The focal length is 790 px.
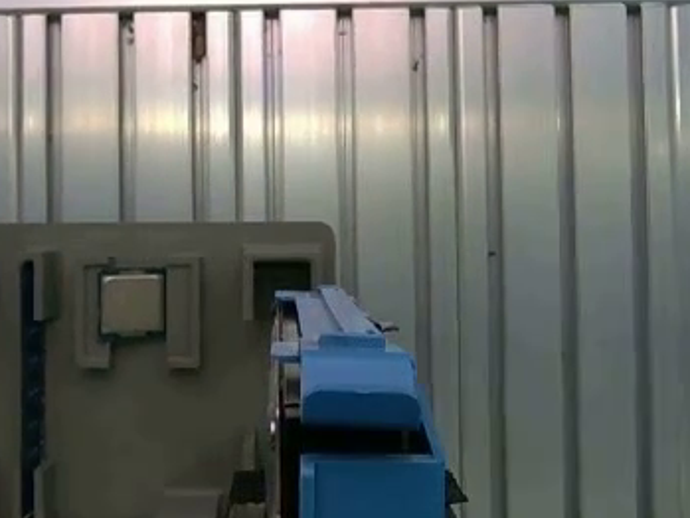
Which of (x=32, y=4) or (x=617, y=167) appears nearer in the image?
(x=32, y=4)

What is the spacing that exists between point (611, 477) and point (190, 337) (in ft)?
0.79

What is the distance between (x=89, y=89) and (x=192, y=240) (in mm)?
101

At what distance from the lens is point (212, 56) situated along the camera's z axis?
420mm

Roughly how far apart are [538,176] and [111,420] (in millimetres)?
265

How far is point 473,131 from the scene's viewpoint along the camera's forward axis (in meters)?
0.43

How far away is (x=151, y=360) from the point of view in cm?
41.4

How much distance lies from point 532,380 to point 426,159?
0.13 metres

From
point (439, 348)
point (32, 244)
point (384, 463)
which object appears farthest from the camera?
point (439, 348)

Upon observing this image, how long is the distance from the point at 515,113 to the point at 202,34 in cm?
17.7

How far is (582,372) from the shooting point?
0.44 m

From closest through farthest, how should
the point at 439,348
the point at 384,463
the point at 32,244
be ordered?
the point at 384,463
the point at 32,244
the point at 439,348

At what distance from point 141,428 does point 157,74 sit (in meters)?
0.19

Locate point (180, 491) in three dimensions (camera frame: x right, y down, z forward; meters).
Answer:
(-0.086, 0.121, 0.413)

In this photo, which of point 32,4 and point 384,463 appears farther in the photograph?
point 32,4

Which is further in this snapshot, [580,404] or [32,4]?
[580,404]

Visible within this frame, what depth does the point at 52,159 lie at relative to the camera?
16.53 inches

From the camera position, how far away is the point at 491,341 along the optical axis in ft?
1.45

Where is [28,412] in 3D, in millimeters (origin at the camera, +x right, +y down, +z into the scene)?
(-162, 79, 397)

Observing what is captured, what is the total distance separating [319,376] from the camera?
0.12 m

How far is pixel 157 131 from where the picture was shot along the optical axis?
419 mm

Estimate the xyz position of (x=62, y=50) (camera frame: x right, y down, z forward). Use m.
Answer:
(-0.155, -0.115, 0.414)

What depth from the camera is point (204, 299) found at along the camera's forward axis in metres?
0.41
